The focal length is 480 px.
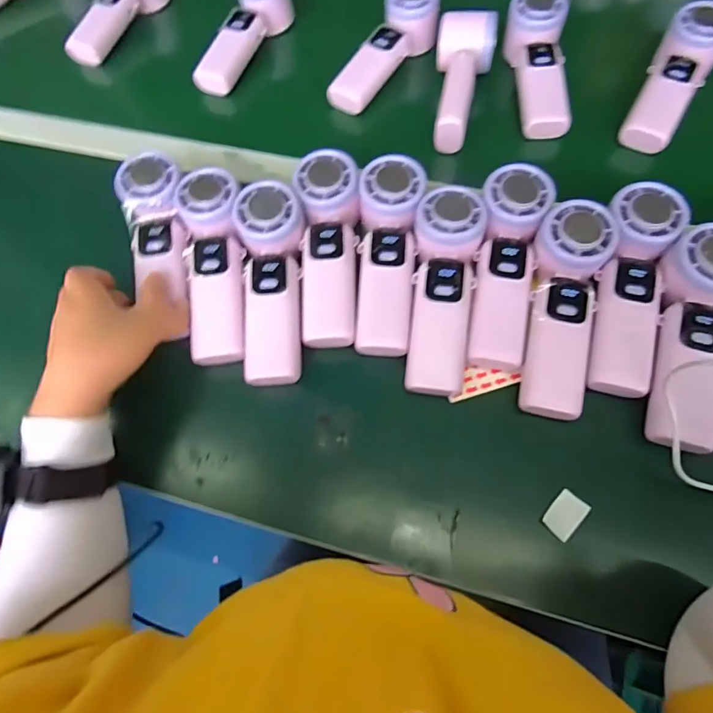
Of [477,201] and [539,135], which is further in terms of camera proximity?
[539,135]

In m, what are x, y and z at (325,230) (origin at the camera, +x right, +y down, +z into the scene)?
(-0.026, -0.106, 0.402)

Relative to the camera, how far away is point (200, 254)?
15.80 inches

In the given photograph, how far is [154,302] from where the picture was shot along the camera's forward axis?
0.371 m

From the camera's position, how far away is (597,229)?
1.191 feet

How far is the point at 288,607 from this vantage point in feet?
0.775

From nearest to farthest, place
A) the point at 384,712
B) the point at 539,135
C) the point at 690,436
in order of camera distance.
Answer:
the point at 384,712
the point at 690,436
the point at 539,135

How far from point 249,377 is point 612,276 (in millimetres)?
292

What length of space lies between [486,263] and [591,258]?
0.254 ft

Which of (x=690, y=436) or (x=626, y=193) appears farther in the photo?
(x=626, y=193)

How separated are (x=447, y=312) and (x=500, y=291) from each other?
0.154 ft

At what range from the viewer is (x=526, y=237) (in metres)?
0.392

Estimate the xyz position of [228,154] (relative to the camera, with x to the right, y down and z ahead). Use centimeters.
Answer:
(-13.3, -20.9, 49.4)

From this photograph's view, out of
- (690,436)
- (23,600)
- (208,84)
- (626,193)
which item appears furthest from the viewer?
(208,84)

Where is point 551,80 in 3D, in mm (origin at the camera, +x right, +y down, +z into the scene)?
(196, -278, 478)

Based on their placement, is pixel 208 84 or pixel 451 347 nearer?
pixel 451 347

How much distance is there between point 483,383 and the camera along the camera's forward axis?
1.240 ft

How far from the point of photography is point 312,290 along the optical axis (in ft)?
1.291

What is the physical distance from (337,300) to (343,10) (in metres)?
0.658

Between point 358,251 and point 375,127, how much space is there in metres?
0.214

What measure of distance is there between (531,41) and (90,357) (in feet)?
1.724

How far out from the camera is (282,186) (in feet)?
1.322

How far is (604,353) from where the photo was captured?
35.9 cm
